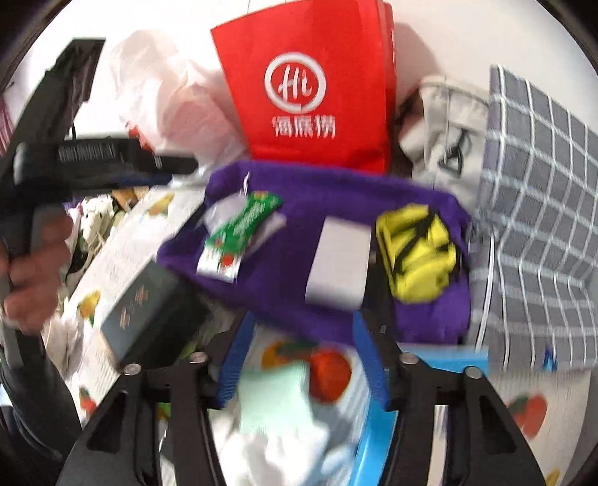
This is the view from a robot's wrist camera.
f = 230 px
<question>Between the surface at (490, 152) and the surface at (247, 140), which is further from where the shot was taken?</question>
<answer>The surface at (247, 140).</answer>
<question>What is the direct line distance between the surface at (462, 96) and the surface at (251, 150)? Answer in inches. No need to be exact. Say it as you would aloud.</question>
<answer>Thirteen inches.</answer>
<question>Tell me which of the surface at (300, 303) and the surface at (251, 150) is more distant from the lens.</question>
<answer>The surface at (251, 150).</answer>
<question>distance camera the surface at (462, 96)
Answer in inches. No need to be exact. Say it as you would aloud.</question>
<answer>Seven inches.</answer>
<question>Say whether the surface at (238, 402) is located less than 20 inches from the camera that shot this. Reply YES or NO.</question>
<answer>YES.</answer>
